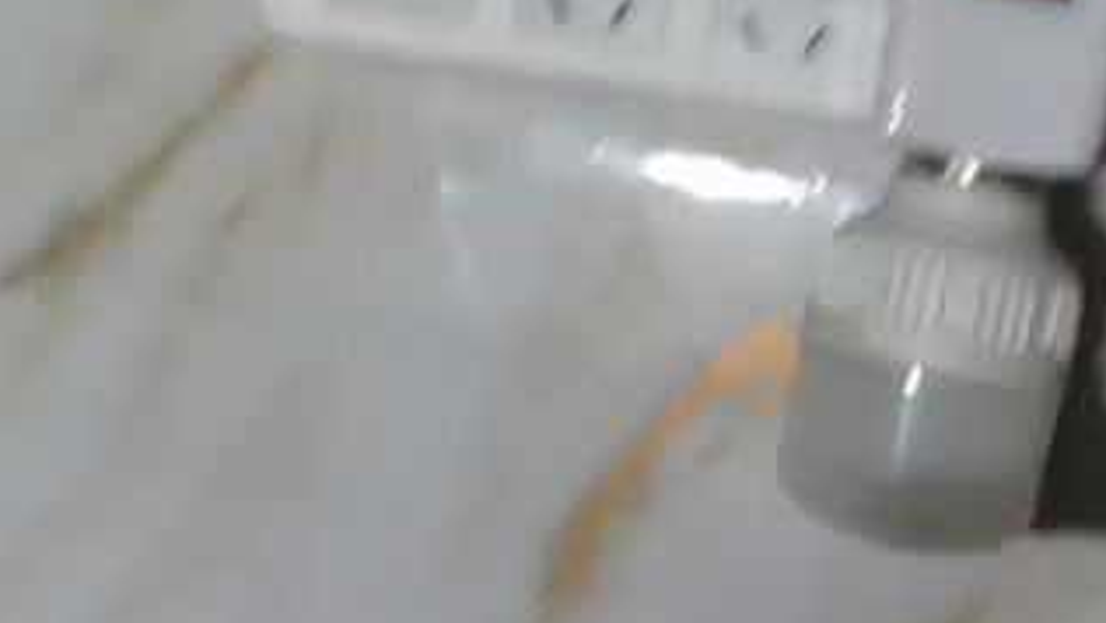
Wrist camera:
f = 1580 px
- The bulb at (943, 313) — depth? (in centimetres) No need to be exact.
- 27 centimetres
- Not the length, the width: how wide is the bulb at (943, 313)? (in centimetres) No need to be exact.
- 5 centimetres
